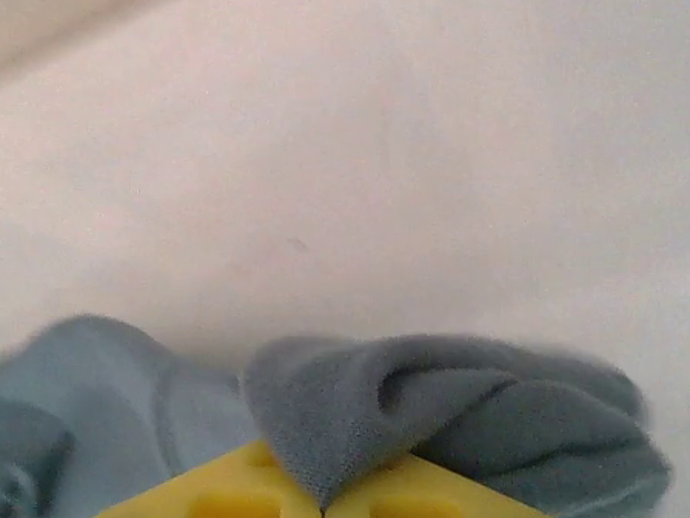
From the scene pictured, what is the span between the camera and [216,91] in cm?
39.9

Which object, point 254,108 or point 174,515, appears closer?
point 174,515

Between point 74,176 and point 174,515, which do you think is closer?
point 174,515

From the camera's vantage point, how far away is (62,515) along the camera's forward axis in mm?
297

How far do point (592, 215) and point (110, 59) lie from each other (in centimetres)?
35.7

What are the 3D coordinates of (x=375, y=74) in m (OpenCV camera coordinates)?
(0.018, -0.109, 0.357)

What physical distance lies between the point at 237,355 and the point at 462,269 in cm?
13.7

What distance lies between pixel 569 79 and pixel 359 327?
0.554 feet

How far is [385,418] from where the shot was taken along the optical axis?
0.08m

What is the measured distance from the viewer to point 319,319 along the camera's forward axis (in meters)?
0.34

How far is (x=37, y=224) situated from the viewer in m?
0.43

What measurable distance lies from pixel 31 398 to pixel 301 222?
0.17 meters

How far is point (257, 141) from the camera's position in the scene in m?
0.38

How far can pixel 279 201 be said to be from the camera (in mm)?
362

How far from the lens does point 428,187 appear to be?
329 mm

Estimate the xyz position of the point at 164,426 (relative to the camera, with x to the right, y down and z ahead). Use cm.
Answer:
(-8.1, 7.5, 27.0)

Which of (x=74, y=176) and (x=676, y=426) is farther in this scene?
(x=74, y=176)
